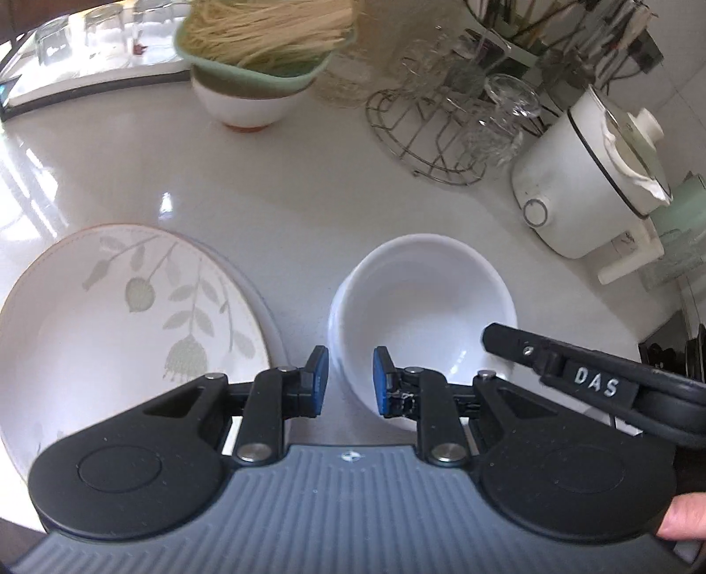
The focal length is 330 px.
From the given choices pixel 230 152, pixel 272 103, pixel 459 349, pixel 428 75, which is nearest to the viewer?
pixel 459 349

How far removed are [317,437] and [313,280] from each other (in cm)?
11.8

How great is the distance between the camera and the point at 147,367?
176mm

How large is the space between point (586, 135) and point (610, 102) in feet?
0.220

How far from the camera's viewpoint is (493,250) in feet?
1.113

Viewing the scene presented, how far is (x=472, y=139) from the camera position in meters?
0.306

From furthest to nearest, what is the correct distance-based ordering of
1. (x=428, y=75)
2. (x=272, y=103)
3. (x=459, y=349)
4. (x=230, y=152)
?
(x=428, y=75)
(x=230, y=152)
(x=272, y=103)
(x=459, y=349)

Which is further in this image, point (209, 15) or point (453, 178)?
point (453, 178)

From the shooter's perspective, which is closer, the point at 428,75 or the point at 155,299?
the point at 155,299

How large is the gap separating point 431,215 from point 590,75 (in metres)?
0.450

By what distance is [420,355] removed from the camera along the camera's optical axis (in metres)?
0.212

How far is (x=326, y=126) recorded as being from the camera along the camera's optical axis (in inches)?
13.05

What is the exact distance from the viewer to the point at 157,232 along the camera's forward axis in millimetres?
175

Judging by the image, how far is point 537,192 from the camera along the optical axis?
35.3 centimetres

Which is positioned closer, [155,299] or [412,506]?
[412,506]

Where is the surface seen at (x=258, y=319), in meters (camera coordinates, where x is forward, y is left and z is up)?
(0.188, 0.055, -0.025)

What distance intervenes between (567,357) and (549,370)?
0.040 feet

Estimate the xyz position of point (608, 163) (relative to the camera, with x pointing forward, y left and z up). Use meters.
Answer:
(0.257, -0.273, 0.122)

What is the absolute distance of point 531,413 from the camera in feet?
0.254

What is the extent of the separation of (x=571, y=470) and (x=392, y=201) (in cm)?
29.3

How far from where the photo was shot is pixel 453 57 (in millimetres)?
300

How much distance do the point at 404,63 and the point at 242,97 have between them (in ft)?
0.659

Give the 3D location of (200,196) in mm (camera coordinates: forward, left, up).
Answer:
(251, 126, 68)
